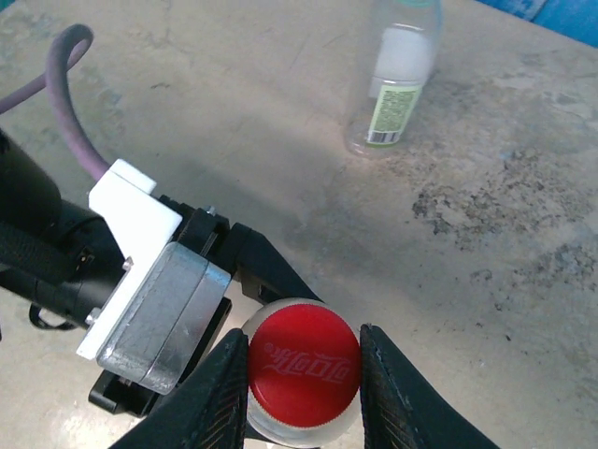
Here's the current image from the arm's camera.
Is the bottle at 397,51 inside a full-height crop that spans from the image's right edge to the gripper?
yes
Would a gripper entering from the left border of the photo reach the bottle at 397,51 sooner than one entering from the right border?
no
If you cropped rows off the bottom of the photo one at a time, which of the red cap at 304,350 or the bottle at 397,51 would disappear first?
the red cap
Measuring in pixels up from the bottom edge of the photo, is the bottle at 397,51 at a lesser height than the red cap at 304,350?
no
